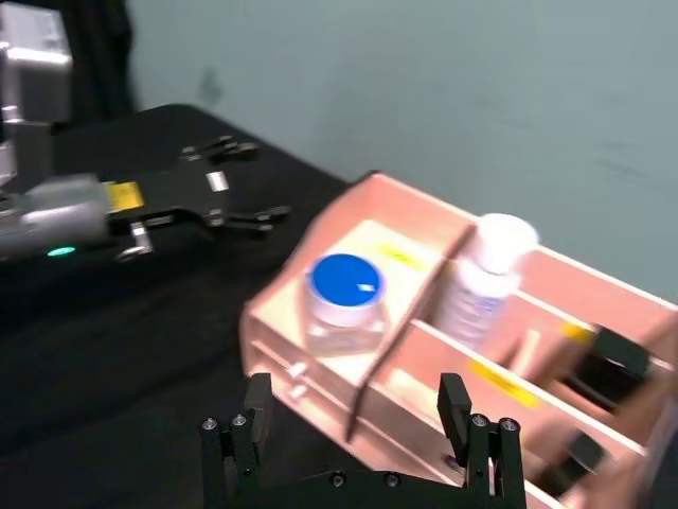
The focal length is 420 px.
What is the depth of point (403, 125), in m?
0.551
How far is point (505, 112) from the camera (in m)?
0.462
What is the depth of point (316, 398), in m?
0.348
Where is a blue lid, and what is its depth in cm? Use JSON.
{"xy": [345, 292], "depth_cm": 28.0}
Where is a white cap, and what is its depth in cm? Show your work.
Position in the image: (502, 240)
Endpoints: (479, 264), (520, 218)
Apparent size = sqrt((520 - 479)**2 + (264 - 218)**2) = 62 px
Actual size ~ 4.0 cm
Distance = focal length * actual size / apparent size = 420 * 4.0 / 62 = 27.1 cm
